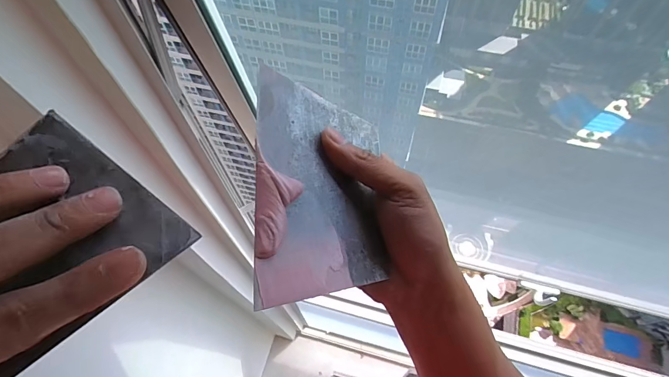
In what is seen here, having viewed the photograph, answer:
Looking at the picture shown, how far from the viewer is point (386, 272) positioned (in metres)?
0.25

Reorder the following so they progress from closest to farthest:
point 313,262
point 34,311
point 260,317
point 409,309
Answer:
1. point 34,311
2. point 313,262
3. point 409,309
4. point 260,317

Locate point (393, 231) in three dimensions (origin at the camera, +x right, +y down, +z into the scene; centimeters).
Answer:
(3.8, 2.7, 24.0)

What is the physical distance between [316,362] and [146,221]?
185.1 centimetres

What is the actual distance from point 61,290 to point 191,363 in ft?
3.29

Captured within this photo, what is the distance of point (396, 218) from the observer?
0.24 metres

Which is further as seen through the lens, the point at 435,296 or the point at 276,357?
the point at 276,357

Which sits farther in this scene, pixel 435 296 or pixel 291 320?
pixel 291 320

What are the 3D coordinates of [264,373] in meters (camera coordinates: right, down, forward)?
(-0.342, 0.902, 1.826)

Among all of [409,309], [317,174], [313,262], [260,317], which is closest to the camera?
[313,262]

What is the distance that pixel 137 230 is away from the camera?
16.4 centimetres

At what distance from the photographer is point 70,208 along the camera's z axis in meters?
0.15

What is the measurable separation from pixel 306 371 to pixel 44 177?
74.33 inches

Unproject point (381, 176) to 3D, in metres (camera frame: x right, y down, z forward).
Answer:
(0.029, -0.008, 0.235)

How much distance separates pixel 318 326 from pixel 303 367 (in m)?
0.21

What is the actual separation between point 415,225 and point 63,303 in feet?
0.58

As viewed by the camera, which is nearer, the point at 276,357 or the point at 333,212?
the point at 333,212

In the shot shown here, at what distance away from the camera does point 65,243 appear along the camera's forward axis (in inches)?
5.78

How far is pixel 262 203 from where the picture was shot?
0.657 feet

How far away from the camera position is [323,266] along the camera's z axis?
217mm

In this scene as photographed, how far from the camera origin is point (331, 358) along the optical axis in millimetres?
1804

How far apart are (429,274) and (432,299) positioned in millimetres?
21

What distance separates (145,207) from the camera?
0.17 metres
